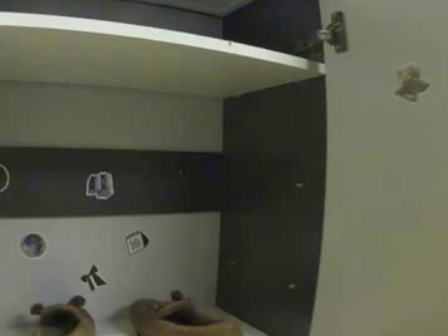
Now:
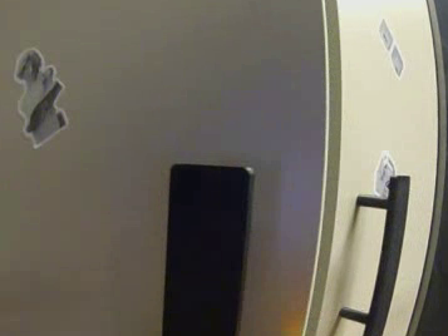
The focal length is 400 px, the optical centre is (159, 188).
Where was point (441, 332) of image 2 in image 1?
hidden
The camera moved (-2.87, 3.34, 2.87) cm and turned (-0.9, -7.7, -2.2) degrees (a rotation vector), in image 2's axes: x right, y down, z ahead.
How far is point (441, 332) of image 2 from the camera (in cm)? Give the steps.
Same point in image 1: hidden, so can't triangulate
Depth ≈ 86.1 cm
